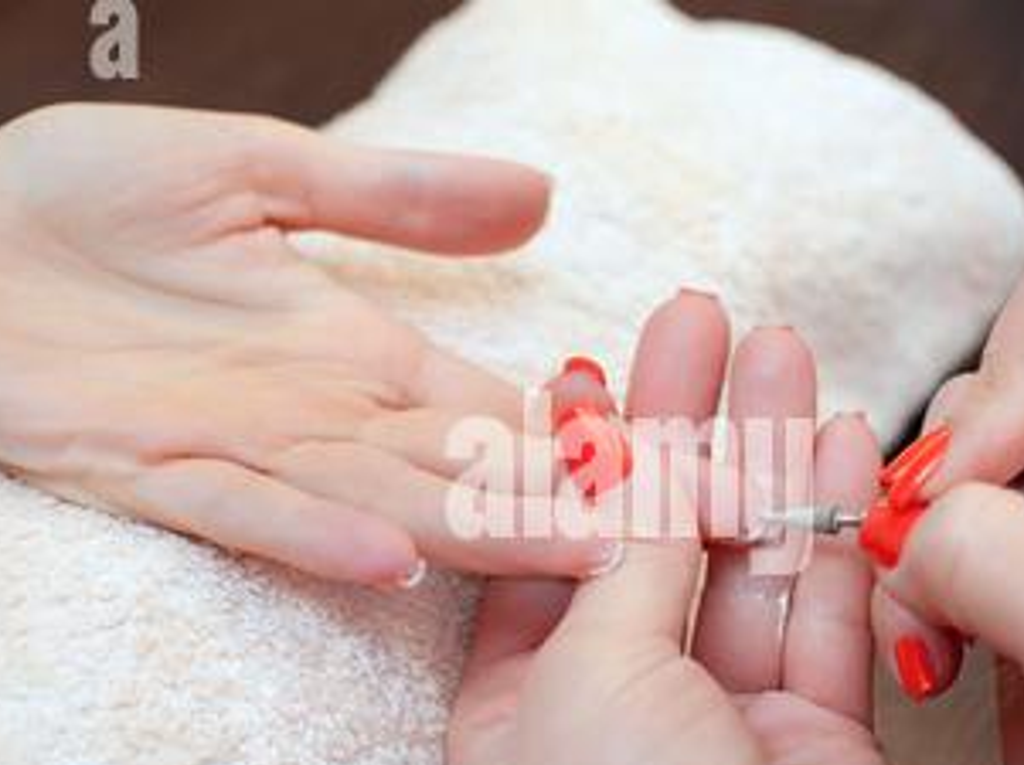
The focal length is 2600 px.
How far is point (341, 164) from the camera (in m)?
0.58
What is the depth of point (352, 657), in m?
0.52
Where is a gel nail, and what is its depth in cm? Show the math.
Position in the image: (593, 450)
Opposite edges: (576, 409), (610, 487)
Size in pixels = √((610 − 576)² + (487 − 409)²) = 85 px
Real size ≈ 1.7 cm
Depth = focal length × real size / size in pixels = 2600 × 1.7 / 85 = 52.0 cm
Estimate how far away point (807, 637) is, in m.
0.53
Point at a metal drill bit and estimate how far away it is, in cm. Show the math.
Position in the image: (814, 518)
Opposite edges: (763, 518), (865, 518)
Size in pixels = 865 − 763 = 102 px
Real size ≈ 2.1 cm
Depth = focal length × real size / size in pixels = 2600 × 2.1 / 102 = 53.5 cm
